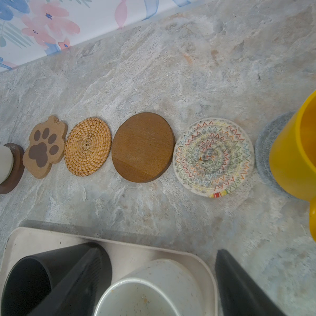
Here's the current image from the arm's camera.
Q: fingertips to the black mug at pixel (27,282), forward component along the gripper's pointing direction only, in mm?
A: Around 67 millimeters
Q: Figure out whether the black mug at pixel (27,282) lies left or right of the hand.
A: Left
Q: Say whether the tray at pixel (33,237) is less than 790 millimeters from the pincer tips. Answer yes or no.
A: Yes
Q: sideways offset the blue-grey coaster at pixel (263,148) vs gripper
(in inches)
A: 5.4 inches to the right
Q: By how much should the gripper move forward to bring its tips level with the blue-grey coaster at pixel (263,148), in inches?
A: Around 5.5 inches
